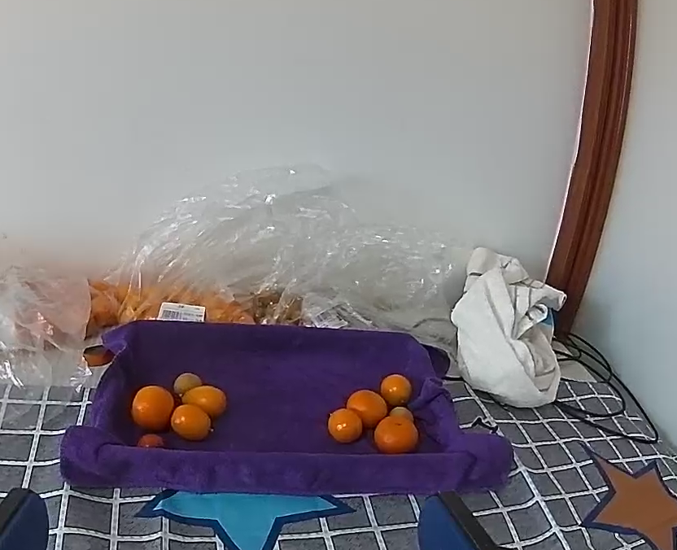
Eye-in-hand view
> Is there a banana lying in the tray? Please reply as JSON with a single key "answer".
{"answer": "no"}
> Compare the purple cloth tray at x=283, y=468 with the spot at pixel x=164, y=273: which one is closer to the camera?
purple cloth tray at x=283, y=468
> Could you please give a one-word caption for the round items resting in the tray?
Fruit
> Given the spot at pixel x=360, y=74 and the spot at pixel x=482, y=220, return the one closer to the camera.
spot at pixel x=360, y=74
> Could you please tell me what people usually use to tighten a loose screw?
A screwdriver
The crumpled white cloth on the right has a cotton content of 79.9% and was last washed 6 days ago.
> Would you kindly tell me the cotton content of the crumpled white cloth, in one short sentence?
The cotton content of the white cloth is 79.9%.
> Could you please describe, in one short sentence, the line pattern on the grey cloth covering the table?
The grey cloth has a grid of white crossing lines.
